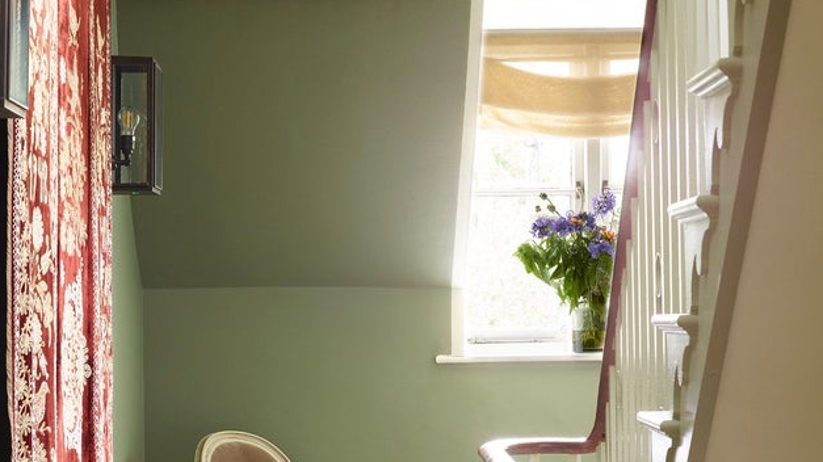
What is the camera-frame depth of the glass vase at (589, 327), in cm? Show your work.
Edge pixels: (592, 293), (589, 353)
Real size across the line of sight ≈ 22.1 cm
Size in pixels = √((592 - 589)² + (353 - 293)²) = 60 px
Focal length ≈ 1400 px
Depth = focal length · real size / size in pixels = 1400 · 22.1 / 60 = 515.7 cm
